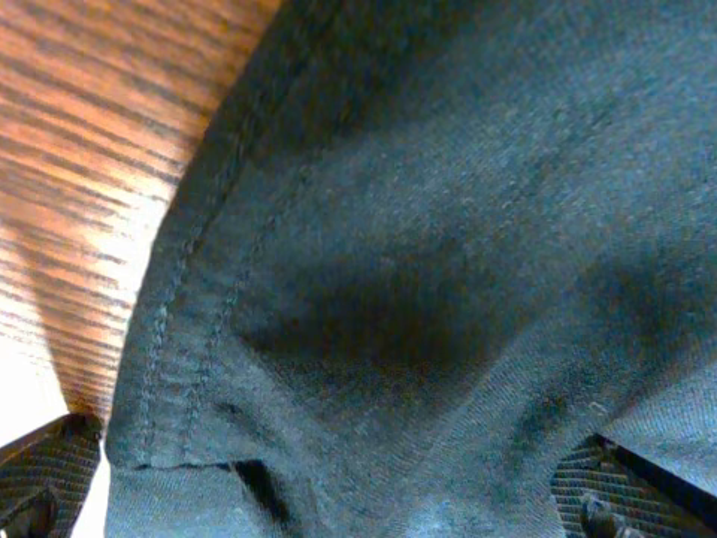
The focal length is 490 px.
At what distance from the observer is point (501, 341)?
0.285 ft

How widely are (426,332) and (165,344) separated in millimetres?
44

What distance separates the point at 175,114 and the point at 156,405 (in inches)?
2.10

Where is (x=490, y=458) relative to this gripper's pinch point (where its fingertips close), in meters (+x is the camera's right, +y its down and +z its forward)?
(0.035, 0.005, 0.006)

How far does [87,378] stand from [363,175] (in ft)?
0.197

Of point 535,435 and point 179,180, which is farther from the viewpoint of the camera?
point 535,435

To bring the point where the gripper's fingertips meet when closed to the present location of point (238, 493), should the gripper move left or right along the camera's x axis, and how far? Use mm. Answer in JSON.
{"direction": "left", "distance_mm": 18}

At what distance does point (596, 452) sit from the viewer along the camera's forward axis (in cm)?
8.4

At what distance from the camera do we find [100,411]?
0.088 m

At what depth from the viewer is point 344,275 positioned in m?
0.079

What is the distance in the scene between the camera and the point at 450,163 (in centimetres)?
7.0

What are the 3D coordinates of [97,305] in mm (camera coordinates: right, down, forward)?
(-41, 6, 73)

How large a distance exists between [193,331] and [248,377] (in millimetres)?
13

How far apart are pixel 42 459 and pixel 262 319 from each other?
42mm

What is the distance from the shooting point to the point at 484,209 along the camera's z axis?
75mm

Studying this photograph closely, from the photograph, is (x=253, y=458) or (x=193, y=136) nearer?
(x=193, y=136)

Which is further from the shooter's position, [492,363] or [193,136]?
[492,363]

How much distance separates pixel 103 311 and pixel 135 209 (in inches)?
0.80

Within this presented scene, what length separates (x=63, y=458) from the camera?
81 mm

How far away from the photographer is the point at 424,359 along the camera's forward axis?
3.40 inches

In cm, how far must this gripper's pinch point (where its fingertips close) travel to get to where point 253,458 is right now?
1.5

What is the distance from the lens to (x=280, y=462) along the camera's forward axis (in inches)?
3.87

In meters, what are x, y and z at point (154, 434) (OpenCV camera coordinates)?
(-0.038, 0.031, 0.088)

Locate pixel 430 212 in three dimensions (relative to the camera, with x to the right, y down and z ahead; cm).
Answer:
(1.1, -0.8, 7.4)
